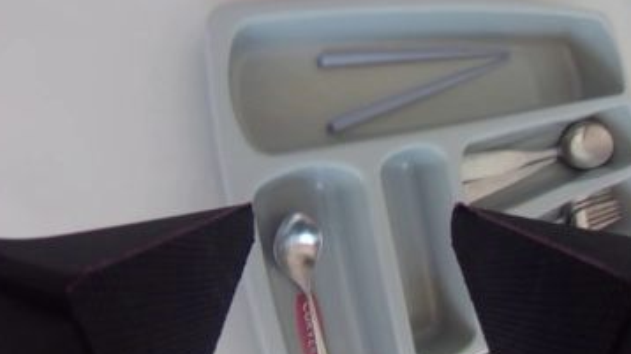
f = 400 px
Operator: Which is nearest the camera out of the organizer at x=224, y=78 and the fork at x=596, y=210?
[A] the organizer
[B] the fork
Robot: A
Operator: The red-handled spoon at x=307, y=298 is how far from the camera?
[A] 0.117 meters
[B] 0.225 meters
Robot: B
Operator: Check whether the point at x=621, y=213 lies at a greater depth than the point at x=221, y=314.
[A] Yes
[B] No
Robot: A
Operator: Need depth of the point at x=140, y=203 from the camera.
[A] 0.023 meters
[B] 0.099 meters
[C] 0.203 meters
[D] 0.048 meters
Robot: C
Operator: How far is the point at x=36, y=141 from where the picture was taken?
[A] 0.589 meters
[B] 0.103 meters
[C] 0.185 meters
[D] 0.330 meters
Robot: C
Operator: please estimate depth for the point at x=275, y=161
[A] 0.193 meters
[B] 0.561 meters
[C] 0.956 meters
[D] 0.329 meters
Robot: A
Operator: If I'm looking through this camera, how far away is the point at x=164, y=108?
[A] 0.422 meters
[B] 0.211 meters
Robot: B
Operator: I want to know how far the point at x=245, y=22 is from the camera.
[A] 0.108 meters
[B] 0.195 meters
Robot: B
